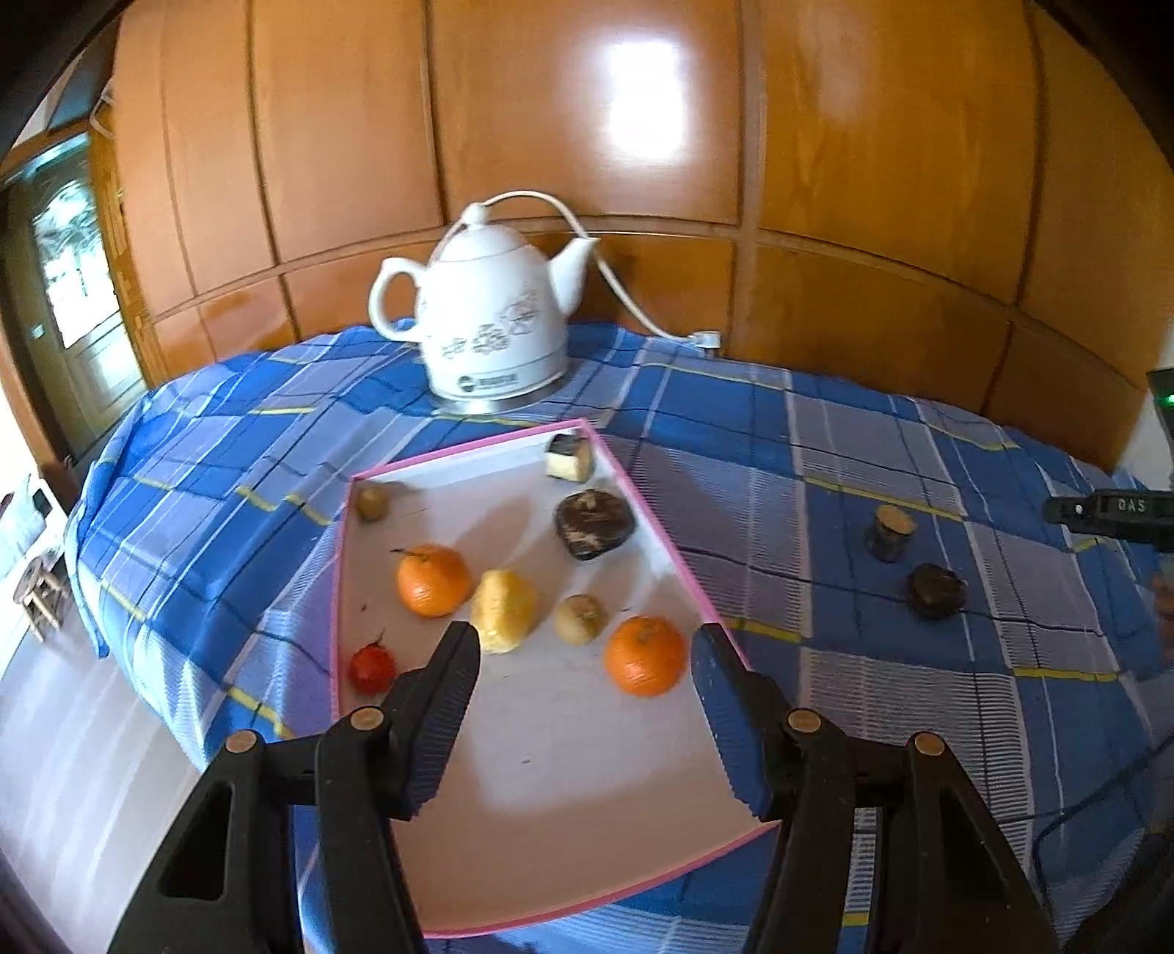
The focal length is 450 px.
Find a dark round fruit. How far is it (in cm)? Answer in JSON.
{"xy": [936, 589], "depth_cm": 22.4}
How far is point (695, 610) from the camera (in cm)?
22.4
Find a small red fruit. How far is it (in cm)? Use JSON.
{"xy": [373, 666], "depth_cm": 20.2}
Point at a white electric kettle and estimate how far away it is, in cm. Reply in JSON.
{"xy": [489, 323], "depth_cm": 36.6}
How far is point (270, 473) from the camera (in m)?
0.357
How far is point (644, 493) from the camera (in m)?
0.322
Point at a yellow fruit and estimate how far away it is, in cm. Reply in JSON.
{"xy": [505, 600], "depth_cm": 22.1}
